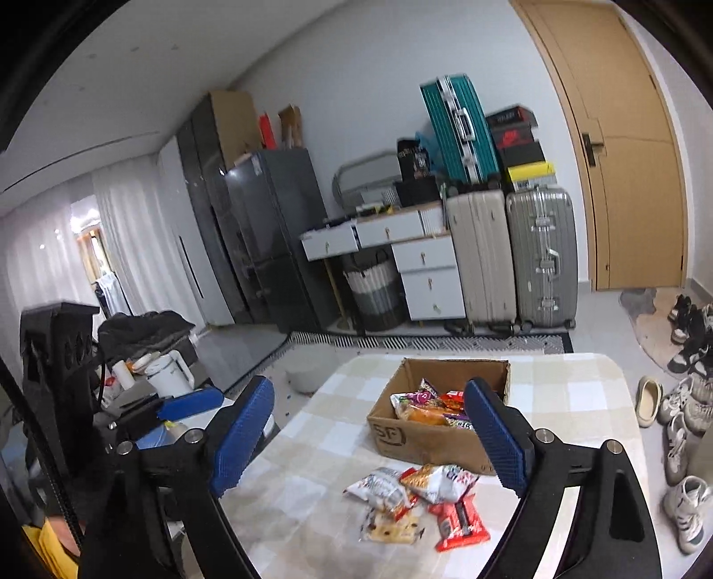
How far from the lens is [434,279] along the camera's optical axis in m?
1.552

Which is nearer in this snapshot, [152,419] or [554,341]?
[152,419]

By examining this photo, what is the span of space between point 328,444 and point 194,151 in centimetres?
293.5

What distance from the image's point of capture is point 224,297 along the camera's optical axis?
9.104 ft

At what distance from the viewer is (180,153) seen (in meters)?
2.103

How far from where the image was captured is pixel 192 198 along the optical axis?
2303 millimetres

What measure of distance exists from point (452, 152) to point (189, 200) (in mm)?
2687

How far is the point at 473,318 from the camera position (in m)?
1.529

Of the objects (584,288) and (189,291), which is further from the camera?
(189,291)

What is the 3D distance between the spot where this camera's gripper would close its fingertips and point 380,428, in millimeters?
287

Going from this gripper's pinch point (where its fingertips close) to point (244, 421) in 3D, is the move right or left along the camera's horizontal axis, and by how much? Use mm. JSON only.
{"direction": "left", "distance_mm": 48}

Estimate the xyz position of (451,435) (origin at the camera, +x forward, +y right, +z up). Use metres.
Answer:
(0.316, 0.107, -0.164)

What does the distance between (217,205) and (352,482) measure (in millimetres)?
2604

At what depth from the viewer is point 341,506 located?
1.132ft

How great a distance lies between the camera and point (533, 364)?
20.13 inches

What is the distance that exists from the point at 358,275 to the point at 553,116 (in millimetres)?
1762

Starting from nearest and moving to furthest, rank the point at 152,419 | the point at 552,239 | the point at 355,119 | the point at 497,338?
1. the point at 152,419
2. the point at 552,239
3. the point at 497,338
4. the point at 355,119

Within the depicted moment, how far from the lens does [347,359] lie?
169.7 cm

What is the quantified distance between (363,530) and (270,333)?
2.387m

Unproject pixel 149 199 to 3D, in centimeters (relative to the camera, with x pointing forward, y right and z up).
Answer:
(244.1, -278.8, 139.6)

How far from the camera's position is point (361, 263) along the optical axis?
1997 mm

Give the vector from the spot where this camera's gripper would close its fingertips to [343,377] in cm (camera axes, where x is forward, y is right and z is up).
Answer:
(56.5, -6.6, -14.2)

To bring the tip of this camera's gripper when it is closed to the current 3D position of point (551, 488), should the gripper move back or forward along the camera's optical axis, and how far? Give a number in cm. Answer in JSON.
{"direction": "back", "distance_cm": 7.6}

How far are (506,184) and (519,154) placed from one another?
0.641 feet

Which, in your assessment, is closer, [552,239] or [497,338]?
[552,239]

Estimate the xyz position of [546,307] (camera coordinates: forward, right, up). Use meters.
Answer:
(1.255, 0.958, 0.009)

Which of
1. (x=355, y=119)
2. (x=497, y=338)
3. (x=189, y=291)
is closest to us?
(x=497, y=338)
